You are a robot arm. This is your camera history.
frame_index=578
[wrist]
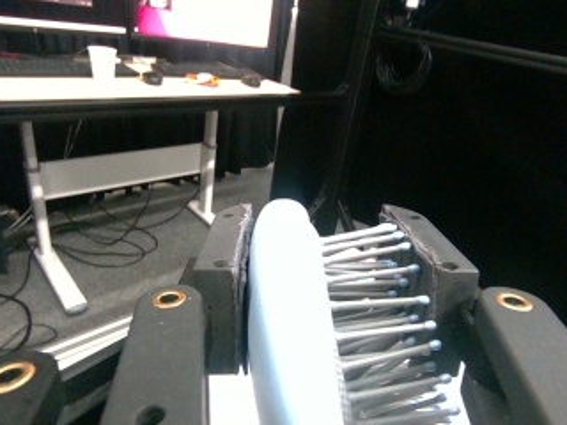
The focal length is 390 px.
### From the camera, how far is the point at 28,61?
111 cm or so.

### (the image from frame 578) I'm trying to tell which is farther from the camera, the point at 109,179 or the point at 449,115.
It would be the point at 109,179.

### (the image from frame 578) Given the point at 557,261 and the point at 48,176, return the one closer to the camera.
the point at 557,261

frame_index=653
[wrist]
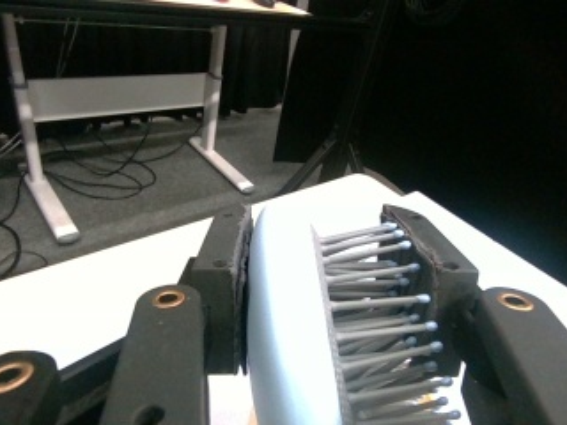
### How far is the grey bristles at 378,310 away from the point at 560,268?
137 cm or so.

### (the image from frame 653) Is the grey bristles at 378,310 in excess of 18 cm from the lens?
No

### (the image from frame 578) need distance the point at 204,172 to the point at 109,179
My estimate is 42 cm.

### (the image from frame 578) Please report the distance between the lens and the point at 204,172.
That's 181 cm.

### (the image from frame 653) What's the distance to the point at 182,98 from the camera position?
I'd say 165 cm.

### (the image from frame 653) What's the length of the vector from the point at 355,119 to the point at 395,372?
Estimated: 149 cm.

